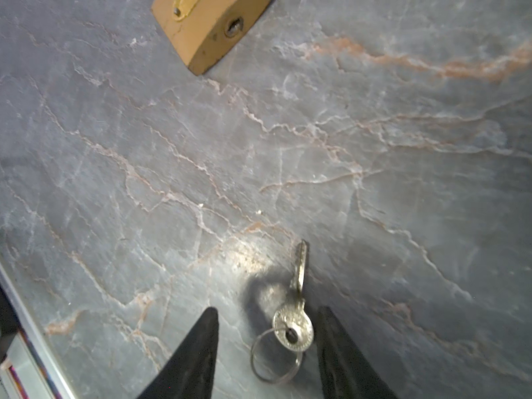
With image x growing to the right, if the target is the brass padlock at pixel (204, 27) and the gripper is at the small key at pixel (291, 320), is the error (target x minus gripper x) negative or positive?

Negative.

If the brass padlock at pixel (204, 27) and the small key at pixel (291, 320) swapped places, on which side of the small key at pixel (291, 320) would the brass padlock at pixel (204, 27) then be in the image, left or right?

Right.

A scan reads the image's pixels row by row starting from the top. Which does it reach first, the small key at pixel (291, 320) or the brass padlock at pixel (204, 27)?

The brass padlock.

